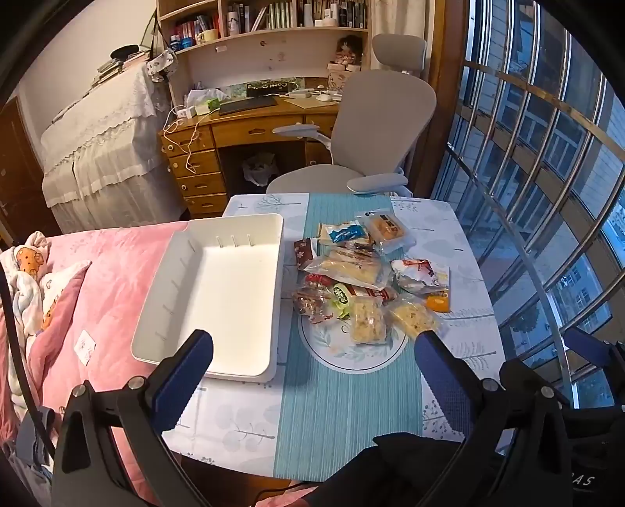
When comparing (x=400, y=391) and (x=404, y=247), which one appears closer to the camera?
(x=400, y=391)

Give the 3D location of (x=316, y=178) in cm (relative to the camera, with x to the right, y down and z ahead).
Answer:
(2.5, -39.4, 105.8)

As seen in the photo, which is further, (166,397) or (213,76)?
(213,76)

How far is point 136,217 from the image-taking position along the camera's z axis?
4.478 ft

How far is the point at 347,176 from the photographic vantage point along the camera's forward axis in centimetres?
106.0

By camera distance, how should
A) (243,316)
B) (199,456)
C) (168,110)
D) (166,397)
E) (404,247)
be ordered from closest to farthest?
(166,397), (199,456), (243,316), (404,247), (168,110)

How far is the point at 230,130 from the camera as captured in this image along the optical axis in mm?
1074

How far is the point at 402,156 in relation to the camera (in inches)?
29.88

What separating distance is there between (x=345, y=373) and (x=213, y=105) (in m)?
1.47

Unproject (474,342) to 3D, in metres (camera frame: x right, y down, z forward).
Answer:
(0.328, 0.157, 0.387)

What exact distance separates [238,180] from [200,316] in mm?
1310

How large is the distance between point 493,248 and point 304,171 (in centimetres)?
87.8

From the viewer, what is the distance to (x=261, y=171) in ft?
5.15

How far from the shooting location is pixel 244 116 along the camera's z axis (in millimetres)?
1019

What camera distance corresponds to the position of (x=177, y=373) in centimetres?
7.8

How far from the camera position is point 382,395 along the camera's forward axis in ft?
1.14

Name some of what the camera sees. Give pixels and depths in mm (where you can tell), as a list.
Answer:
- pink bed (98, 281)
- wooden desk (242, 129): 1076 mm
- small table (461, 351): 379 mm
- grey office chair (375, 129): 829 mm
- empty white tray (223, 296): 472 mm

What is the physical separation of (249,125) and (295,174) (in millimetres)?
376
